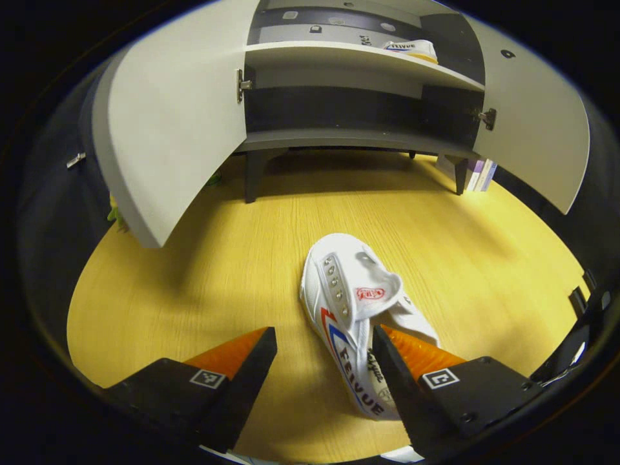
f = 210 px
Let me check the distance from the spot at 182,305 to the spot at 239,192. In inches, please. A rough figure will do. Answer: Around 10 inches
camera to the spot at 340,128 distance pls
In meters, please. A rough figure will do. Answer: Around 0.33 meters
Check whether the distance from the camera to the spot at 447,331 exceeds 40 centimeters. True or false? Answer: False
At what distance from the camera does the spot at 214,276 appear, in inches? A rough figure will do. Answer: Around 9 inches
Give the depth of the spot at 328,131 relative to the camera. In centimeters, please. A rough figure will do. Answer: Around 31 centimeters
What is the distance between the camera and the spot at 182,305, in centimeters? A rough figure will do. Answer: Around 20 centimeters
